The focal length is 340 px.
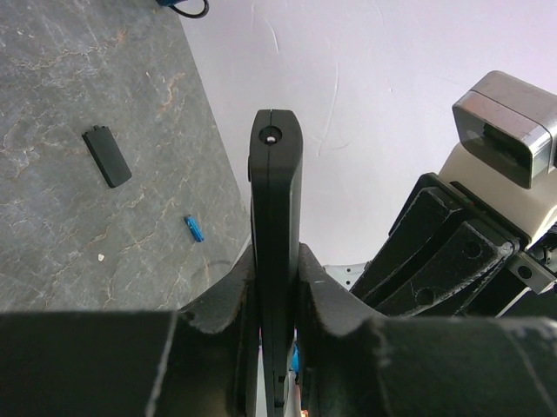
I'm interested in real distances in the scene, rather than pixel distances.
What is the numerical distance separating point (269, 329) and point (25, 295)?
7.80 inches

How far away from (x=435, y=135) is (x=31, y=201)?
0.71 metres

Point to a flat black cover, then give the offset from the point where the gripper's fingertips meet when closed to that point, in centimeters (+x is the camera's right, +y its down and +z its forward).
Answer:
[107,156], offset (-17.1, -7.1, 18.3)

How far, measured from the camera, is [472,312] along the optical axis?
0.600 feet

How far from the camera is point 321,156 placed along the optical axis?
2.486ft

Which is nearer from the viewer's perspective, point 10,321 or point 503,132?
point 10,321

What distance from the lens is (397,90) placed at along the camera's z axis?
70.1 centimetres

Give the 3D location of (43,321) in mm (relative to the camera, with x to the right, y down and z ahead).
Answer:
(-23, 11, 33)

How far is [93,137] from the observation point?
32.0 centimetres

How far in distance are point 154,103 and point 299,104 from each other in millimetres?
343

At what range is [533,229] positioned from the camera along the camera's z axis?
0.523 feet

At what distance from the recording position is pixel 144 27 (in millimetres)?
495

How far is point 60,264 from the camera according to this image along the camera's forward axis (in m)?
0.25

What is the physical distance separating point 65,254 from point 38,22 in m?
0.21

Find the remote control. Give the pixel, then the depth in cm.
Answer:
(276,200), 8.2 cm

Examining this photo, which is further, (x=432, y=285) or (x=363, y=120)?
(x=363, y=120)

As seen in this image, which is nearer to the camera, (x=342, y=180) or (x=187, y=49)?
(x=187, y=49)

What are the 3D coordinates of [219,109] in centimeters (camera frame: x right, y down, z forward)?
(-13.8, -21.4, 73.1)

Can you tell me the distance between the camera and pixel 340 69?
2.289 feet
